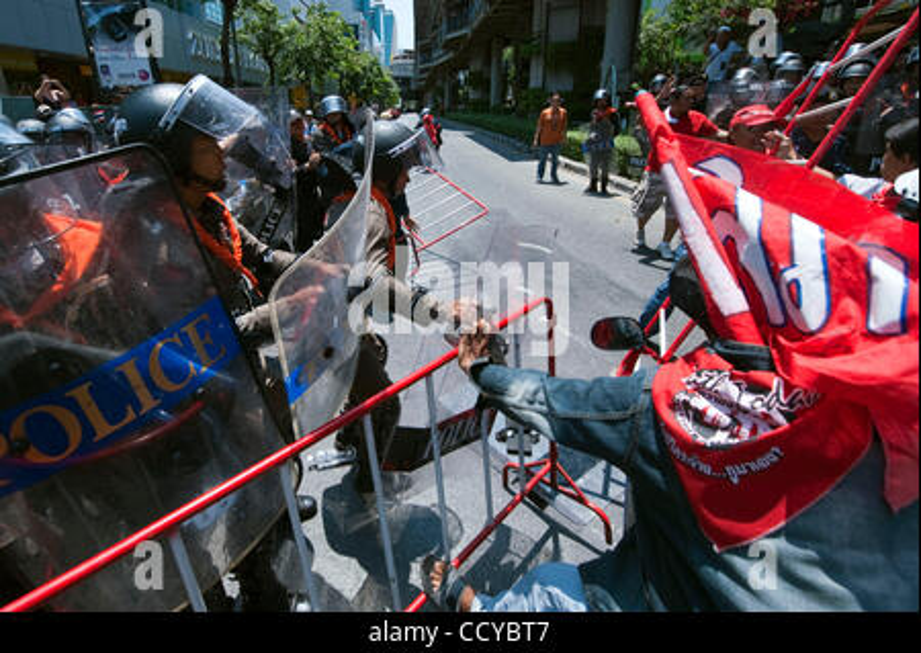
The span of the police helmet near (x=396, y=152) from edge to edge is 0.25 m.
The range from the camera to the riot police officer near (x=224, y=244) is 2.18 m.
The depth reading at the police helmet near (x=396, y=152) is 2.34 m.
